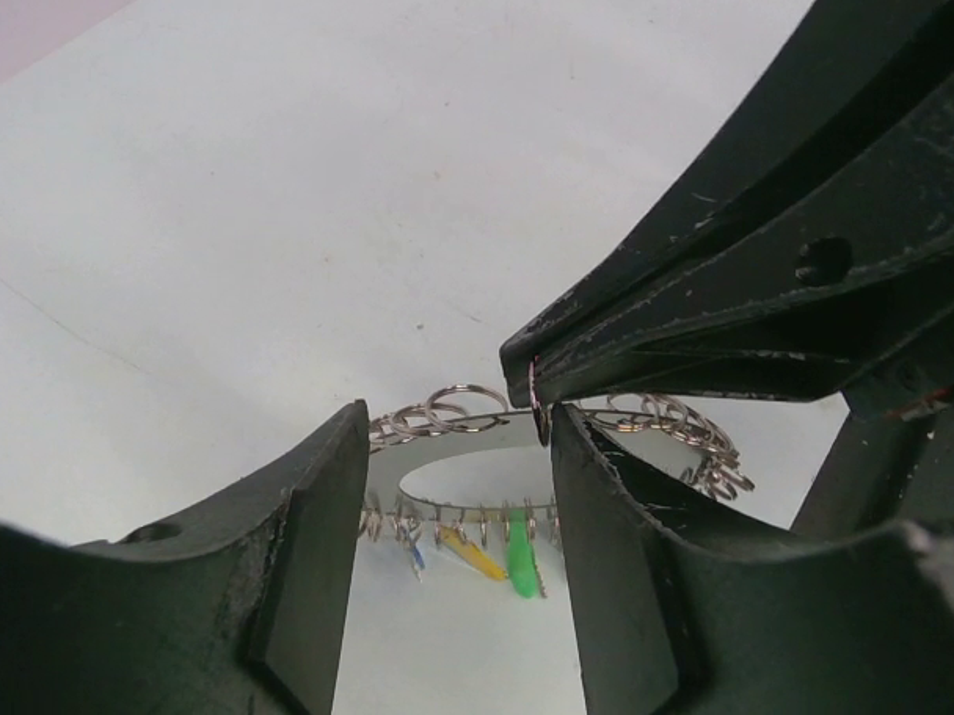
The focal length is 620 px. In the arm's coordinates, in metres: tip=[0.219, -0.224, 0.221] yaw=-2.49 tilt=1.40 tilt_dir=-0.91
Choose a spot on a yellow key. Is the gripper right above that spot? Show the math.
Yellow key: at (454, 538)
Going straight down, the gripper lands at: (474, 567)
Error right in the image ≈ -0.011 m
Error up in the image ≈ 0.016 m
Image right, in the arm's axes = (cos(yaw), sin(yaw)) = (cos(-2.49), sin(-2.49)) = (-0.795, -0.606)
Image up, in the arm's axes = (-sin(yaw), cos(yaw)) = (0.606, -0.795)
Move = error right · image right + error up · image up = -0.011 · (-0.795, -0.606) + 0.016 · (0.606, -0.795) = (0.018, -0.006) m
Target = tip + move = (0.219, -0.224) + (0.018, -0.006) = (0.237, -0.230) m
Distance to move = √(0.018² + (-0.006)²) = 0.019 m
Lined up (within 0.02 m)? 0.019 < 0.02, so yes
